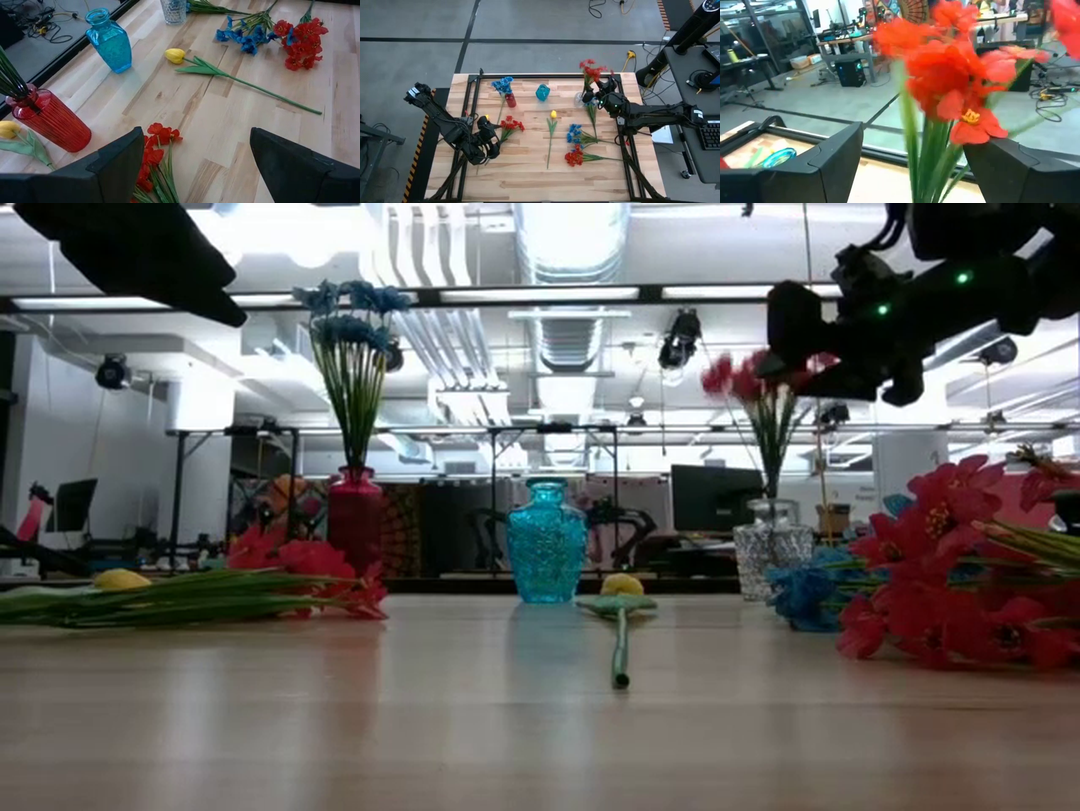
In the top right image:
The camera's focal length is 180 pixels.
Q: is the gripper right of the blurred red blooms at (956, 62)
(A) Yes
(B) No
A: (B)
